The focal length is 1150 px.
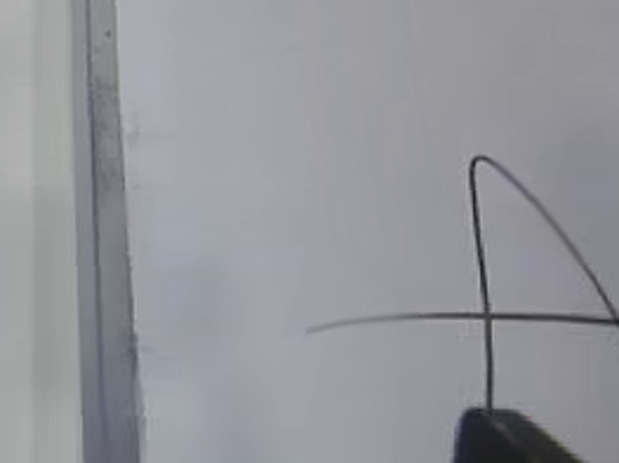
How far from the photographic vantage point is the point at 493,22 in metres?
0.467

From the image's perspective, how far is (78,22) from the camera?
17.57 inches

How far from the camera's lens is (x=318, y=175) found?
1.380 feet

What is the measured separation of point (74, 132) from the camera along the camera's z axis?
419 millimetres

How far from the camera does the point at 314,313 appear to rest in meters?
0.391

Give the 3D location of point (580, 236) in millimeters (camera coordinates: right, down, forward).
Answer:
(93, 1, 419)

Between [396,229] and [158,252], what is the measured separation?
84 mm

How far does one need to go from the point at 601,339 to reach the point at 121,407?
6.25 inches

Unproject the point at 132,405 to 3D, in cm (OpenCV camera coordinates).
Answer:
(-5.6, 5.6, 36.7)

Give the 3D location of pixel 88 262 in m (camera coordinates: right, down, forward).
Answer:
(-0.076, 0.011, 0.391)

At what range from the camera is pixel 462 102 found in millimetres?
444

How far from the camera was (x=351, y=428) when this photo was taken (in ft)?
1.221

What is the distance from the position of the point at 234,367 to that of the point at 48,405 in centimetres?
6.1

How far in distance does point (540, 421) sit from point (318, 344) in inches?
2.85

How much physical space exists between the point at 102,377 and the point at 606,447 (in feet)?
0.520

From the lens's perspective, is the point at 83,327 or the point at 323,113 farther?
the point at 323,113

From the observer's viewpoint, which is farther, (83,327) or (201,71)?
(201,71)

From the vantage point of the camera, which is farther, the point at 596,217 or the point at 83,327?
the point at 596,217

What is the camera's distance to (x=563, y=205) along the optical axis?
425 millimetres

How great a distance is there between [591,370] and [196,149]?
153 mm

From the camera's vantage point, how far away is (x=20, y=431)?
1.180ft
